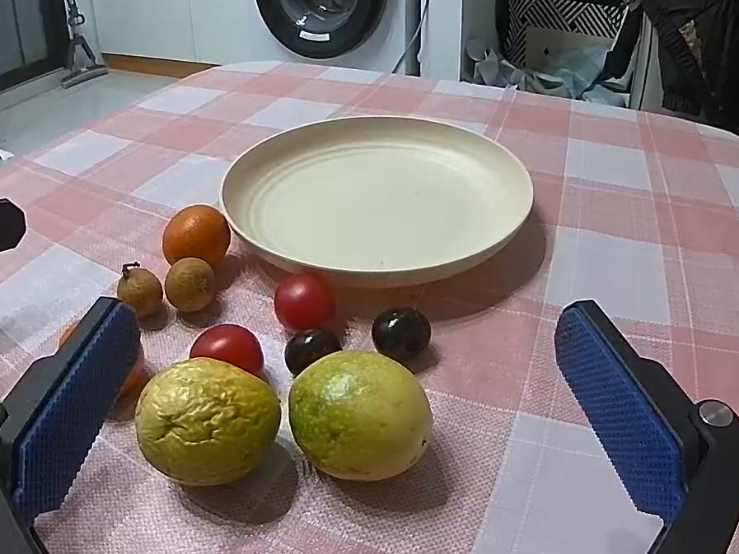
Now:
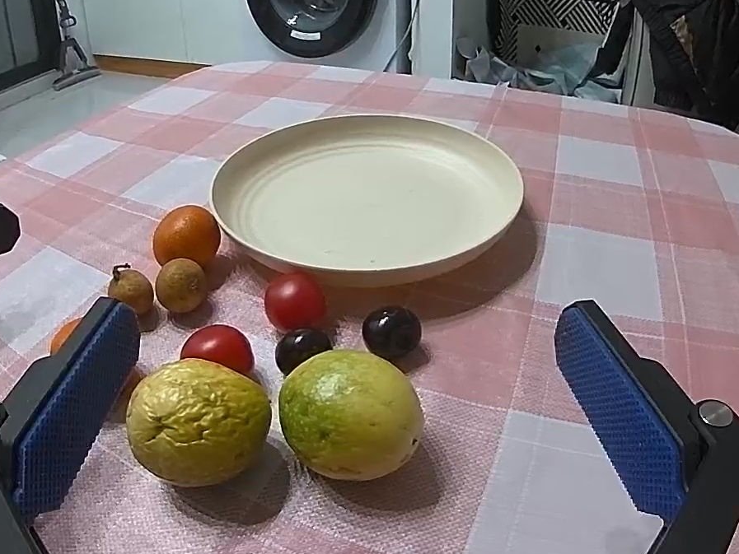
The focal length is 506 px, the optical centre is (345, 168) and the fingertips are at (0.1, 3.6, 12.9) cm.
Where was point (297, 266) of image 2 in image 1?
[306, 266]
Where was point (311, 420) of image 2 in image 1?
[321, 420]
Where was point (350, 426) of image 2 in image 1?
[359, 427]
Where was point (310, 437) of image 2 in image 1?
[319, 437]
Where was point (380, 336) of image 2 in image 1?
[389, 337]
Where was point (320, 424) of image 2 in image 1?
[330, 424]
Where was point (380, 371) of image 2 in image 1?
[389, 372]
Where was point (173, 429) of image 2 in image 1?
[182, 428]
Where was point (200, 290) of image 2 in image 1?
[209, 289]
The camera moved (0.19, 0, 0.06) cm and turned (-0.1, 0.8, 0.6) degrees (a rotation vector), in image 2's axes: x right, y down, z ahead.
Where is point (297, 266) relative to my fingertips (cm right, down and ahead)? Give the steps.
Same point in image 1: (306, 266)
Lens distortion: small
Corrected for the turn = (306, 266) rotated by (0.1, -0.8, -0.6) degrees = (300, 266)
Disparity in x = 300 - 297 = 3 px, too small to triangulate
Depth by eye ~ 23.8 cm
Right of the camera = (x - centre x) * depth / focal length = (297 - 345) * 23.8 / 506 = -2.3 cm
Down from the camera = (y - centre y) * depth / focal length = (266 - 168) * 23.8 / 506 = 4.6 cm
From the fingertips = (right, down, depth) - fingertips = (-2.3, 4.6, 23.8) - (0.1, 3.6, 12.9) = (-2.4, 1.0, 10.9) cm
Between the fingers? no
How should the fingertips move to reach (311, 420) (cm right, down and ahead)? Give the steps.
Same point in image 1: (321, 420)
Lens distortion: too large to triangulate
Depth by eye ~ 14.6 cm
Right of the camera ~ -1.1 cm
Down from the camera ~ 8.0 cm
From the fingertips = (right, down, depth) - fingertips = (-1.1, 8.0, 14.6) - (0.1, 3.6, 12.9) = (-1.2, 4.4, 1.7) cm
Between the fingers? no
